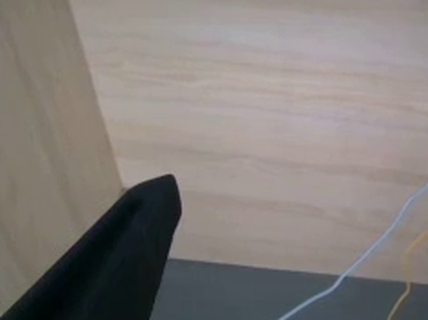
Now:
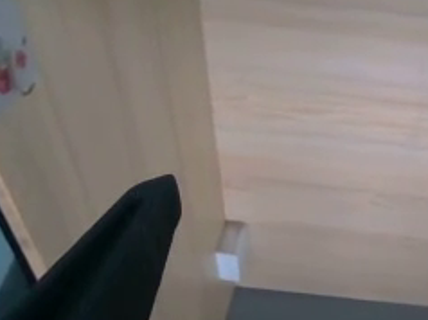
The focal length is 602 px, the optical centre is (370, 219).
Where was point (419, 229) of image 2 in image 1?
[307, 195]
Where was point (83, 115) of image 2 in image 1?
out of view
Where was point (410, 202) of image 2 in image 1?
[293, 167]
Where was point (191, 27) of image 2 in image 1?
out of view
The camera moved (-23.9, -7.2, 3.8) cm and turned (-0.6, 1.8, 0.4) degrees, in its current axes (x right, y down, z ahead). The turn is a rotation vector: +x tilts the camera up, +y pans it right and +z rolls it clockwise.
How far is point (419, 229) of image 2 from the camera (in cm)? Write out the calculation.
In image 1: (307, 195)
Lens distortion: small
With the camera's turn undone = (307, 195) rotated by (0.6, -1.8, -0.4) degrees = (288, 189)
Disparity in x = 288 - 419 = -131 px
Pixels from centre = 288 - 370 = -82 px
Depth = (focal length * move right - pixels from centre * move ahead) / disparity = (602 * (-23.9) - (-82) * 3.8) / (-131) = (-14387.8 - (-311.6)) / (-131) = -14076.2 / (-131) = 107.5 cm
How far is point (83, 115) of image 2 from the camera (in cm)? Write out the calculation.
In image 1: out of view, so can't triangulate
Depth by eye ≈ 51.5 cm
